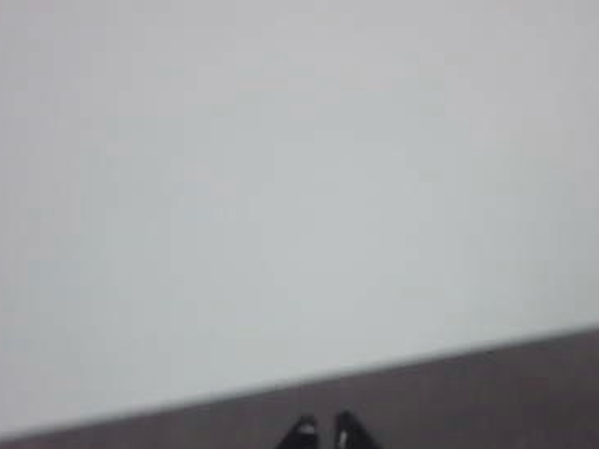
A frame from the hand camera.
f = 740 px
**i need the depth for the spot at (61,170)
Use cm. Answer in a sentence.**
The spot at (61,170) is at a depth of 73.0 centimetres.

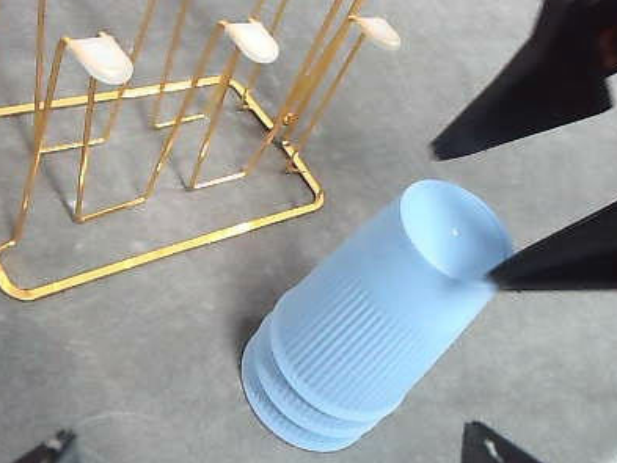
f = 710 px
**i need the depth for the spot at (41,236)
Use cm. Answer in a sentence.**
The spot at (41,236) is at a depth of 39.1 centimetres.

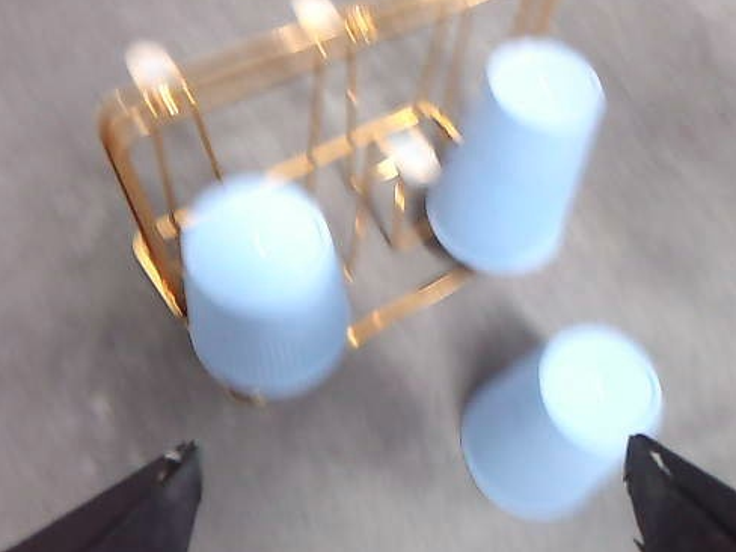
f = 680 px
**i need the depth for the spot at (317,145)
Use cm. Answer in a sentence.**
The spot at (317,145) is at a depth of 48.3 centimetres.

